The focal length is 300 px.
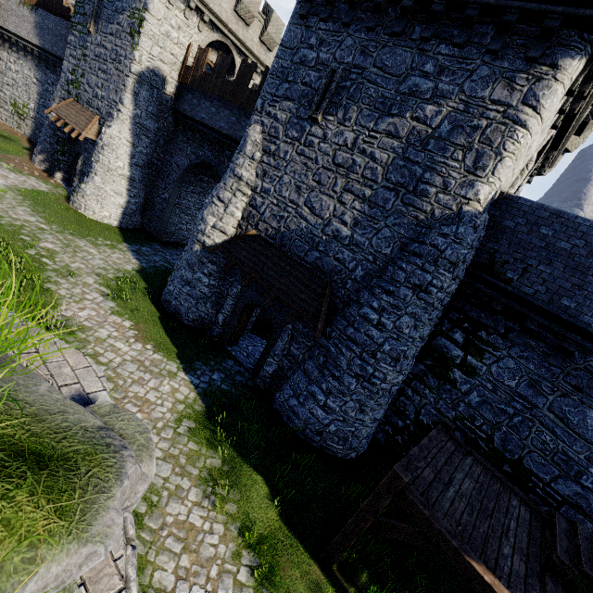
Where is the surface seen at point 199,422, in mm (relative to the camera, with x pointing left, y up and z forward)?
(3054, -3960, 9352)

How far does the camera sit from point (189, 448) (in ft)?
27.5

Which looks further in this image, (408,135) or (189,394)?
(189,394)

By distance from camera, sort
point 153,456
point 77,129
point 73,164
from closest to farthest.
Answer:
point 153,456 < point 77,129 < point 73,164

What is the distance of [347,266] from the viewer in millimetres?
10477

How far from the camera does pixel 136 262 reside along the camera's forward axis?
664 inches

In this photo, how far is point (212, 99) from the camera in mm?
17609

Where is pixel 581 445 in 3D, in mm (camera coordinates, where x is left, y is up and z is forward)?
(-7875, -4110, 8195)

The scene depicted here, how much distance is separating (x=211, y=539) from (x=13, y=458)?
6848 mm

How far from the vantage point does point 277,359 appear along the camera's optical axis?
12.0 meters

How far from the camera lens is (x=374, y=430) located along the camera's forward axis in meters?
12.0

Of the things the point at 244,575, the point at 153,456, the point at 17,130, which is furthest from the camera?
the point at 17,130

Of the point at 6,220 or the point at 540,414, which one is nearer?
the point at 540,414

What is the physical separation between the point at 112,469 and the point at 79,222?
2066 cm

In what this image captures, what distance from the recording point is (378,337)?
9.22 m

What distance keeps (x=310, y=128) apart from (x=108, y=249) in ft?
42.4

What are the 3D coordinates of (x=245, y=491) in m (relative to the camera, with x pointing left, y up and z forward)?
(1.34, -5.10, 7.75)

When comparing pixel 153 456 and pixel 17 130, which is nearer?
pixel 153 456

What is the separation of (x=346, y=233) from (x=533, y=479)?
943cm

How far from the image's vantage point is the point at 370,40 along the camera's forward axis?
986 cm

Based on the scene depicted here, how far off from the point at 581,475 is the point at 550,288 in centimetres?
519

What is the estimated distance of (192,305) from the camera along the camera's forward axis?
1384 centimetres

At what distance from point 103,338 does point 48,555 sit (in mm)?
10952
